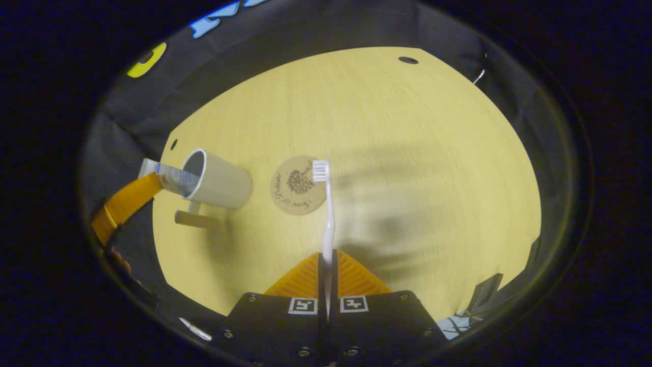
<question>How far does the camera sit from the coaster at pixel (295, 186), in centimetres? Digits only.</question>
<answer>24.0</answer>
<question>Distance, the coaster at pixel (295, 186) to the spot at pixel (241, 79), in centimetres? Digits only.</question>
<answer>59.9</answer>
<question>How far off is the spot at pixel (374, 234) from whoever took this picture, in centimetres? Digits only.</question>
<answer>19.6</answer>
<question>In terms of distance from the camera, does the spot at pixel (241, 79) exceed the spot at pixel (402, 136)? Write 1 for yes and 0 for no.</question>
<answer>1</answer>
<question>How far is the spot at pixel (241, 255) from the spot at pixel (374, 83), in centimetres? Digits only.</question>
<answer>46.3</answer>
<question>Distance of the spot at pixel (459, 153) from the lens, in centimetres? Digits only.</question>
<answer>19.3</answer>
